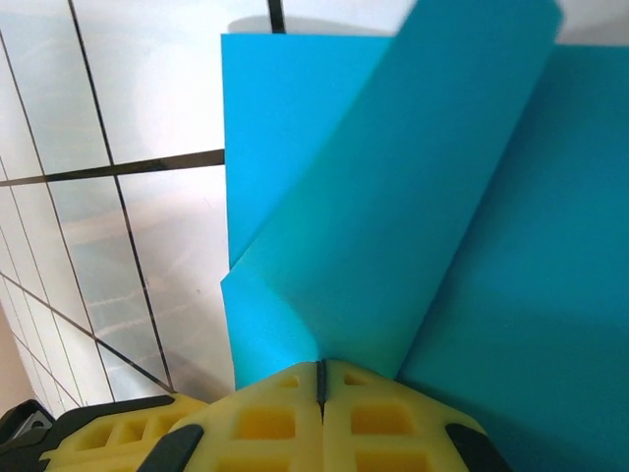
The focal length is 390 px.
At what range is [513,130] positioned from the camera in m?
0.054

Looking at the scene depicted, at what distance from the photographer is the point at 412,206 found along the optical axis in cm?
6.7

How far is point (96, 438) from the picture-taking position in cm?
12.7

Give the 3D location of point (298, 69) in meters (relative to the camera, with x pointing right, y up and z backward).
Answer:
(-0.003, 0.033, -0.074)

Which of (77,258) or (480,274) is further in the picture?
(77,258)

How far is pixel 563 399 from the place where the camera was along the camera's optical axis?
0.060m

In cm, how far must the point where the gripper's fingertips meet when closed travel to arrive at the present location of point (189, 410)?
6.4

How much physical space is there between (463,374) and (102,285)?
18.8cm

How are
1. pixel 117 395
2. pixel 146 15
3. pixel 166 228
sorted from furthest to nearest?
1. pixel 117 395
2. pixel 166 228
3. pixel 146 15

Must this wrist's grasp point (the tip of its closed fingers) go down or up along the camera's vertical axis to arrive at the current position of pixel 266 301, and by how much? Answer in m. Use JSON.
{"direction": "up", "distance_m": 0.019}

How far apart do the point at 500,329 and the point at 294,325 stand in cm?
4.8

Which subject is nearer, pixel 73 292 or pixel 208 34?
pixel 208 34

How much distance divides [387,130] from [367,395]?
4.8 centimetres

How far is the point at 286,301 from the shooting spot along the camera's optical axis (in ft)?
0.310

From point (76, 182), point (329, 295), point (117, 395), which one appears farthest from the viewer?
point (117, 395)

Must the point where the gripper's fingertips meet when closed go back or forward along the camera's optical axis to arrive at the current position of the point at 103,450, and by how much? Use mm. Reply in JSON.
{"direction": "forward", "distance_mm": 26}

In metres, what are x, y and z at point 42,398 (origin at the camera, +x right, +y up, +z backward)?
(-0.368, -0.215, -0.521)

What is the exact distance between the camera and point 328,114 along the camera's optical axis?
7.3cm

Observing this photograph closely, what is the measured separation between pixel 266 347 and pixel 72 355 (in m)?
0.275

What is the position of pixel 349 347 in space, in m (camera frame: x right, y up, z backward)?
(0.008, -0.023, -0.085)

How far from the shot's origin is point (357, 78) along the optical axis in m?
0.067

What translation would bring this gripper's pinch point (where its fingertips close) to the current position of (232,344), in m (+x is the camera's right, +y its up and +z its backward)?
(-0.028, 0.002, -0.029)

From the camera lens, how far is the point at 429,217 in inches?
2.56

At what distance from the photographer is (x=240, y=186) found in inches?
3.81

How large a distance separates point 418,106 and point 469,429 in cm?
5.2

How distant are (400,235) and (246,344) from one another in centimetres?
6.5

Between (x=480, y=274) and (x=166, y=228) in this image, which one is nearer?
(x=480, y=274)
